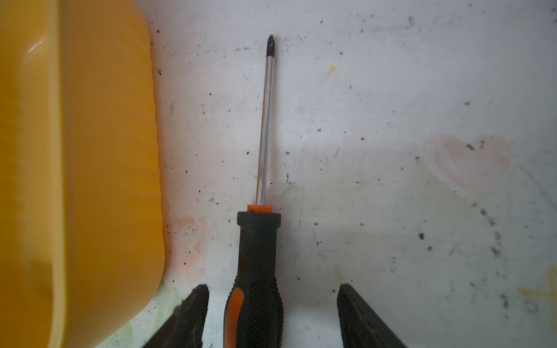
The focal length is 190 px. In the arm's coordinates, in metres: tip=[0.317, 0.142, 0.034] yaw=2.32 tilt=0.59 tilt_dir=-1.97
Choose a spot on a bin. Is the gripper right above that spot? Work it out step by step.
Bin: at (91, 150)
Spot straight below the gripper: (274, 287)
Error right in the picture ≈ -0.073 m
Error up in the picture ≈ 0.062 m
Picture right, in the arm's axes = (cos(yaw), sin(yaw)) = (cos(2.32), sin(2.32)) = (-0.681, 0.732)
Picture up, in the arm's axes = (-sin(yaw), cos(yaw)) = (-0.732, -0.681)
Move = error right × picture right + error up × picture up = -0.073 × (-0.681, 0.732) + 0.062 × (-0.732, -0.681) = (0.004, -0.096) m
New position = tip + move = (0.317, 0.142) + (0.004, -0.096) = (0.321, 0.046) m
Distance to move = √(0.004² + (-0.096)²) = 0.096 m
Lined up (within 0.02 m)? 0.096 ≥ 0.02, so no
